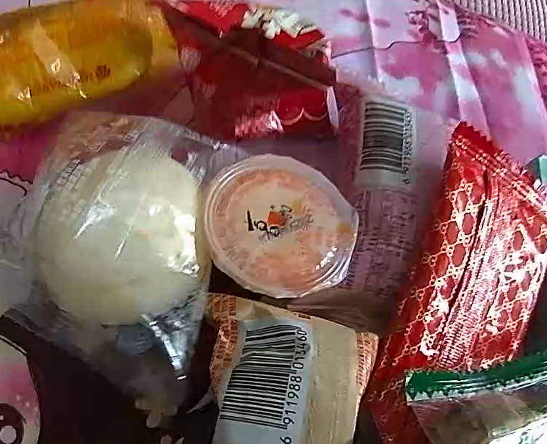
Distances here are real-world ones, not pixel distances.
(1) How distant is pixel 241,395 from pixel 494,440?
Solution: 74 millimeters.
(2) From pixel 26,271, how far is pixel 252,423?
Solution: 104 millimeters.
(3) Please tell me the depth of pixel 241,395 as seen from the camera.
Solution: 105 millimeters.
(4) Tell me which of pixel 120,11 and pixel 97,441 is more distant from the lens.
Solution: Pixel 120,11.
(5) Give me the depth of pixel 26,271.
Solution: 148 millimeters.
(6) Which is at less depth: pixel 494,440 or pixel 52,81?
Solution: Pixel 494,440.
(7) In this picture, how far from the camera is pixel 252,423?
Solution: 99 millimeters.
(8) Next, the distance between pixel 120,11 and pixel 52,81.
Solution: 37 millimeters.
